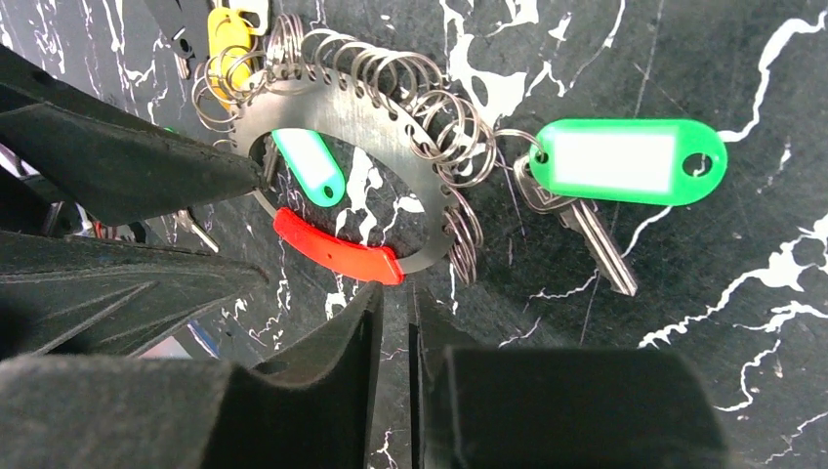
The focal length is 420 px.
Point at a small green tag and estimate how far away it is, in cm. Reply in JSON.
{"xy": [619, 160], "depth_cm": 11.2}
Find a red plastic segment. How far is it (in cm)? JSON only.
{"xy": [363, 263], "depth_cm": 19.1}
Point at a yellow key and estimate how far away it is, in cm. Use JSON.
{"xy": [228, 28], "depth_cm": 18.3}
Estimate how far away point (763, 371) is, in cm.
11.4
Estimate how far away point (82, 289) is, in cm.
12.6
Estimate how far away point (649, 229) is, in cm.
11.8
